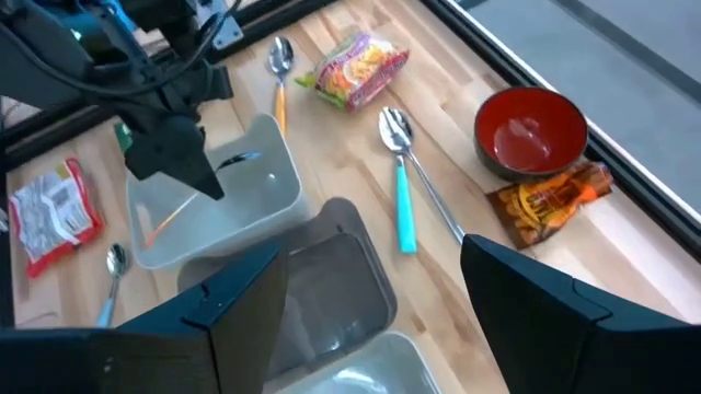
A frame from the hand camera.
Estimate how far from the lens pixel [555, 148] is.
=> The camera is 392 mm from pixel [555, 148].
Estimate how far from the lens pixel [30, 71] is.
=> The camera is 236 mm from pixel [30, 71].
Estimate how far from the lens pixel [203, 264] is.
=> The camera is 367 mm from pixel [203, 264].
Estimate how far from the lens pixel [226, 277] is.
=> The camera is 77 mm from pixel [226, 277].
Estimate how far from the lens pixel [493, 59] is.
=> The camera is 496 mm from pixel [493, 59].
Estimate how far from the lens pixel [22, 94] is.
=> The camera is 240 mm from pixel [22, 94].
